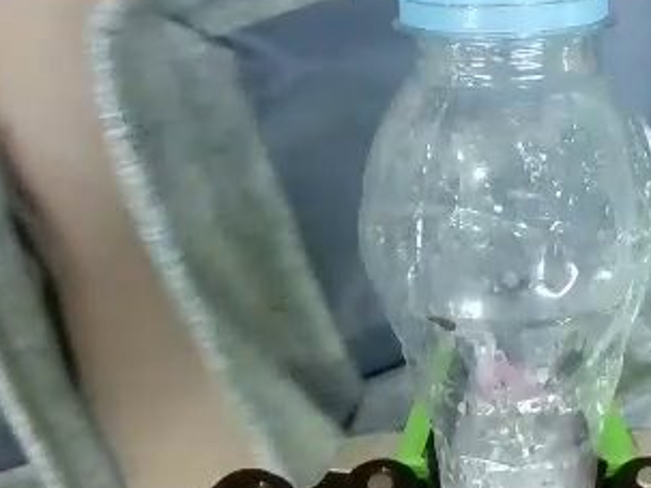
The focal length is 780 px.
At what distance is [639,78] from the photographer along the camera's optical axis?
300 millimetres

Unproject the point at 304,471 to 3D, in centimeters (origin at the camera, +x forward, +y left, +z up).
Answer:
(26.3, 0.9, -7.8)

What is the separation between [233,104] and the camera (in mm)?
280

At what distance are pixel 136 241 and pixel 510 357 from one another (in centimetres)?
23.0

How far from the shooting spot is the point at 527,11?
0.300 feet

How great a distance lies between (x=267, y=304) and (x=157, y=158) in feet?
0.254

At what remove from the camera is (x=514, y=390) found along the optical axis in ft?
0.331

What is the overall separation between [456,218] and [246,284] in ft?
0.670

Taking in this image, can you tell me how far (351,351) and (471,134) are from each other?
0.234 metres

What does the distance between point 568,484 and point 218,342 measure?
14.1cm

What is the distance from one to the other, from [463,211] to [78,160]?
22.9 cm

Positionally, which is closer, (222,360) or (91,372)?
(222,360)

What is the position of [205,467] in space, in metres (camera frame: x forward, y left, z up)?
(0.343, 0.056, -0.101)

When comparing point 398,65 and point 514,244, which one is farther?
point 398,65

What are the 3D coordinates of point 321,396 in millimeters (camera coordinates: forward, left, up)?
(309, 3, -61)

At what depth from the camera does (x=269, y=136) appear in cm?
29.0

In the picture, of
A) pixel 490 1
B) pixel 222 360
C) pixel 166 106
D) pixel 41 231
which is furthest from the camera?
pixel 41 231

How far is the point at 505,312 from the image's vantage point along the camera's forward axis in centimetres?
9.7

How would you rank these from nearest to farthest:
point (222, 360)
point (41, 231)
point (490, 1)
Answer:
point (490, 1)
point (222, 360)
point (41, 231)

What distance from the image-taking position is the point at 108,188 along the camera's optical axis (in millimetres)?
298

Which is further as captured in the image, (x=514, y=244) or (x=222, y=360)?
(x=222, y=360)

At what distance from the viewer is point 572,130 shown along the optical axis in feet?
0.311

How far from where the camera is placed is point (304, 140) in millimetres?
293
